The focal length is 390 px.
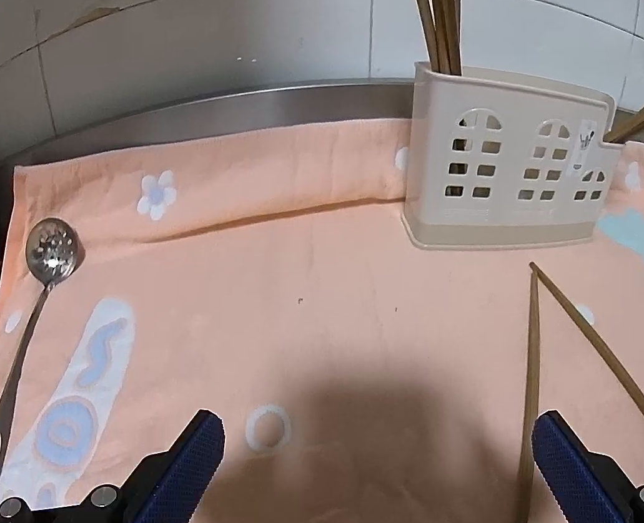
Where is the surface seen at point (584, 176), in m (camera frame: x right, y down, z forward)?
(0.217, -0.079, 0.264)

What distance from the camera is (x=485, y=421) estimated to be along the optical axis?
179 millimetres

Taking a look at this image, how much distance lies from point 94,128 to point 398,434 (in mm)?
361

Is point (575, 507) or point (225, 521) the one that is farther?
point (225, 521)

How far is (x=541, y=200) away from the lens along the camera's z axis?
276mm

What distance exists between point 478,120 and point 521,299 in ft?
0.437

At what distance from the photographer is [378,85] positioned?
31.9 cm

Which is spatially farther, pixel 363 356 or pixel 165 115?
pixel 165 115

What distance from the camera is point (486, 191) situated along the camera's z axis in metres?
0.273

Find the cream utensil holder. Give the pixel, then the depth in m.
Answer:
(512, 165), 0.258 m

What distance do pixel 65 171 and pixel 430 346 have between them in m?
0.355

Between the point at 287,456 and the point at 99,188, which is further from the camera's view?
the point at 99,188

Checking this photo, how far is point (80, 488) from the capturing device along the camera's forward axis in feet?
0.519

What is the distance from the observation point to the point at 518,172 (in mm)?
261

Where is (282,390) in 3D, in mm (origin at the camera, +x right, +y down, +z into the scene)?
(-24, 71, 207)

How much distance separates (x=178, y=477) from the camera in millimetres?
78

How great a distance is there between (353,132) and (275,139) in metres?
0.068

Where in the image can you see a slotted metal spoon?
(34, 309)

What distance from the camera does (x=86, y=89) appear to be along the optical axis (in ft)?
0.991
